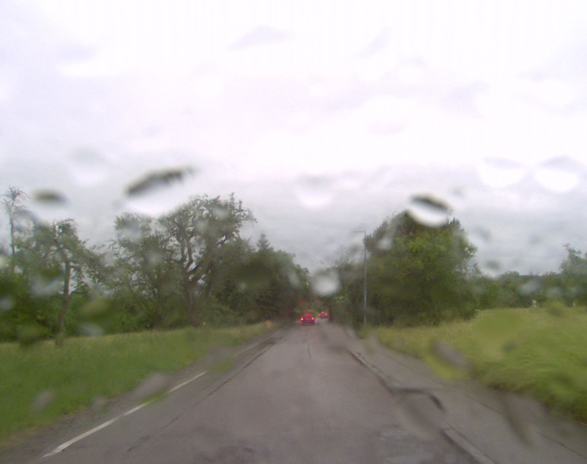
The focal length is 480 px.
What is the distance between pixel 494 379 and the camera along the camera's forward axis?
7488mm

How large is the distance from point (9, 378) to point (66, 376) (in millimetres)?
1485

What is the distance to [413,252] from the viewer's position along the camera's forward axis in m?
25.9

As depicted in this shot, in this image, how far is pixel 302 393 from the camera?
9447mm

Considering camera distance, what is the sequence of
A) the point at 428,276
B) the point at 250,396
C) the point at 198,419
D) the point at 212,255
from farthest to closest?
the point at 212,255 → the point at 428,276 → the point at 250,396 → the point at 198,419

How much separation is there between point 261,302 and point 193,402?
52.2 metres

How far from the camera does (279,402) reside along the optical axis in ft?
27.1

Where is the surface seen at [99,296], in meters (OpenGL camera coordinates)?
(-23.63, -7.91, -58.50)

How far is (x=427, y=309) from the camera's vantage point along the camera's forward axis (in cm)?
2688

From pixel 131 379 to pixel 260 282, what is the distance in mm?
40232

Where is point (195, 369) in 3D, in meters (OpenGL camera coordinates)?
(-3.03, -4.23, -14.46)

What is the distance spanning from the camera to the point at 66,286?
17486 mm

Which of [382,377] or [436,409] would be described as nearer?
[436,409]

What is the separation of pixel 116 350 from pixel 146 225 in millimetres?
19869

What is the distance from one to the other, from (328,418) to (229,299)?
4195 cm

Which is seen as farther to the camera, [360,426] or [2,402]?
[2,402]

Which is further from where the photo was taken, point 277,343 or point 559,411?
point 277,343

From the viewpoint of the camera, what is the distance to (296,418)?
685cm

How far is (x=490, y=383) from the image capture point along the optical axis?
8.79 m

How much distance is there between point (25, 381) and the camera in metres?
8.65

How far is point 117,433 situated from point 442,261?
2141 centimetres

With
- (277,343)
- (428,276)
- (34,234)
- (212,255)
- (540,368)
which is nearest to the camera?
(540,368)

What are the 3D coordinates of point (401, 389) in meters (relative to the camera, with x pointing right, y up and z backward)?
(2.09, -2.98, -8.81)
